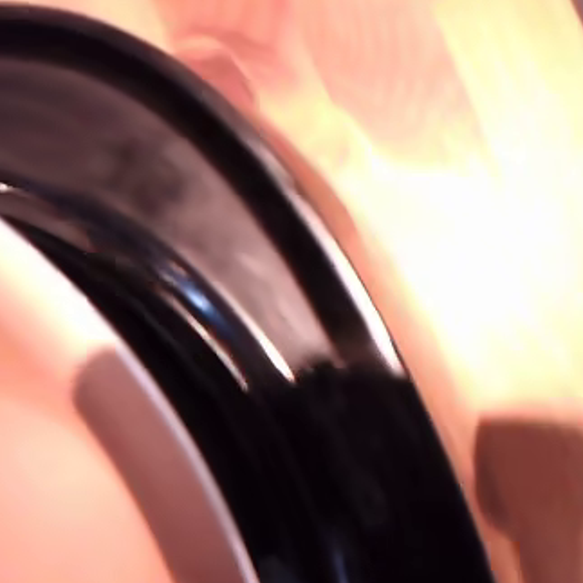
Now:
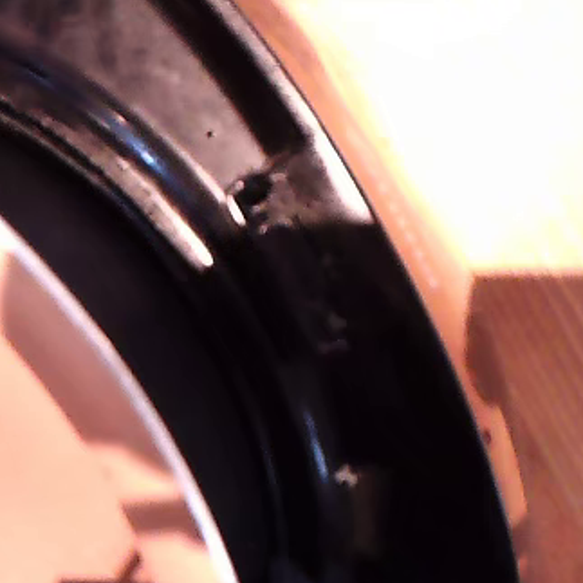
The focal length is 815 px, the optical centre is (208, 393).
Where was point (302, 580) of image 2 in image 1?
on the gripper
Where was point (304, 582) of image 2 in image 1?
on the gripper
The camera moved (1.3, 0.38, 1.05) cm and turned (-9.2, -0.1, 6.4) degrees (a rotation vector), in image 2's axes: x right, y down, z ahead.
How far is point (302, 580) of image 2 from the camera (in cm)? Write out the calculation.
In image 1: it moves with the camera, so can't triangulate
Depth by eye ≈ 12.0 cm
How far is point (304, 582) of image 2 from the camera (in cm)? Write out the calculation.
In image 1: it moves with the camera, so can't triangulate
Depth by eye ≈ 12.0 cm
